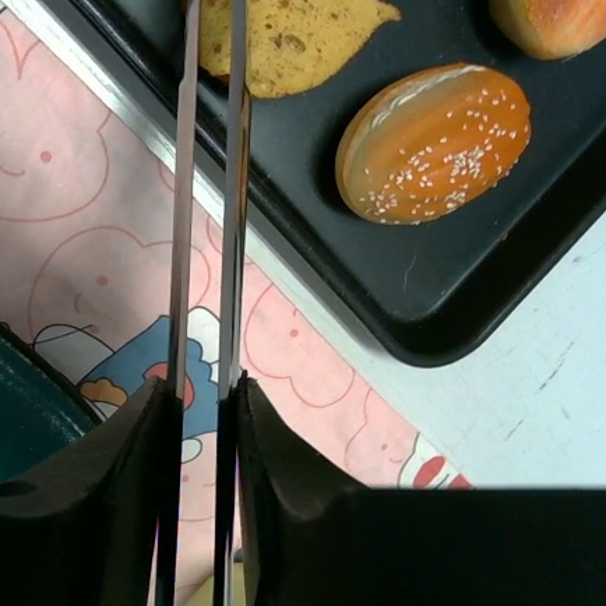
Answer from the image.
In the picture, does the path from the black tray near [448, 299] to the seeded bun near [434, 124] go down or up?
up
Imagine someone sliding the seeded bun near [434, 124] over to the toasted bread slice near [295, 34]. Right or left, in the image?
left
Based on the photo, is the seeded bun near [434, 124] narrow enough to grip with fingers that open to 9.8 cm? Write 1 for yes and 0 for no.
1
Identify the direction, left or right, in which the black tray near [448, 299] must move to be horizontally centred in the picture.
left
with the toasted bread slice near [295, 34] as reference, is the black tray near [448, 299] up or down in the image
down
